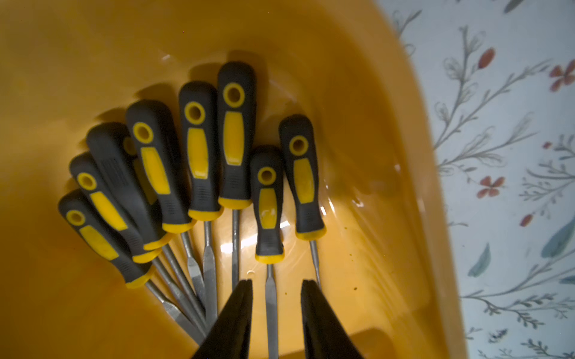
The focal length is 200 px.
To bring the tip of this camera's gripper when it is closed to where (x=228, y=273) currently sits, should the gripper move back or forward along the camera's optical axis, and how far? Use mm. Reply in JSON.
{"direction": "forward", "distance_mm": 40}

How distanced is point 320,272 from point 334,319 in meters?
0.069

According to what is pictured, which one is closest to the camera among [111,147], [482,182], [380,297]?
[111,147]

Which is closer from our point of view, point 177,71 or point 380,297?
point 177,71

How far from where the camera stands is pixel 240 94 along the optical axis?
8.4 cm

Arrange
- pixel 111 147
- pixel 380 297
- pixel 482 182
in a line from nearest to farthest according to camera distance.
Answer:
pixel 111 147 → pixel 482 182 → pixel 380 297

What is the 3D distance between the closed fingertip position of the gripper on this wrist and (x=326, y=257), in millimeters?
46

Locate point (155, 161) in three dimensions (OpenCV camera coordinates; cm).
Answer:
(-5.6, -0.6, 9.2)

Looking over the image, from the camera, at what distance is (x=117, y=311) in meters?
0.124

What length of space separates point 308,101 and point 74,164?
0.374 ft

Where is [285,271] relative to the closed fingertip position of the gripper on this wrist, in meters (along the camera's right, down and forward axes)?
(0.004, 0.009, 0.039)

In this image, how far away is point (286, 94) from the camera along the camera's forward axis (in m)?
0.096

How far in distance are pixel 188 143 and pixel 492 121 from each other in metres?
0.150

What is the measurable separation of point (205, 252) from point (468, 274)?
0.581ft

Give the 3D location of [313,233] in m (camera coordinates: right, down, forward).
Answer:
(0.019, 0.029, 0.109)

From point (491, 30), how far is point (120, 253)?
21.1 centimetres

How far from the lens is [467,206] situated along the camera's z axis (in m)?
0.119

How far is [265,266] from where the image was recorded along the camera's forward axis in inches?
5.26

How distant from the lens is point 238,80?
81 millimetres

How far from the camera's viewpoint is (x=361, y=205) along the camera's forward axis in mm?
114

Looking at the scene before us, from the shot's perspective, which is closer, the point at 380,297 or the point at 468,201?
the point at 468,201

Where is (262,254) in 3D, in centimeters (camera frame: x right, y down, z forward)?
(-0.9, 4.1, 11.3)

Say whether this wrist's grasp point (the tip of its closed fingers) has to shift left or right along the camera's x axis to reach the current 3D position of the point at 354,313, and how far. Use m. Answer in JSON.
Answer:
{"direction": "right", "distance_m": 0.055}

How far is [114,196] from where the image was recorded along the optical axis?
3.84 inches

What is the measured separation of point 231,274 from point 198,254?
0.084 feet

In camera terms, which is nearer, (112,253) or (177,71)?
(177,71)

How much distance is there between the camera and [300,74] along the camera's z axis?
3.65 inches
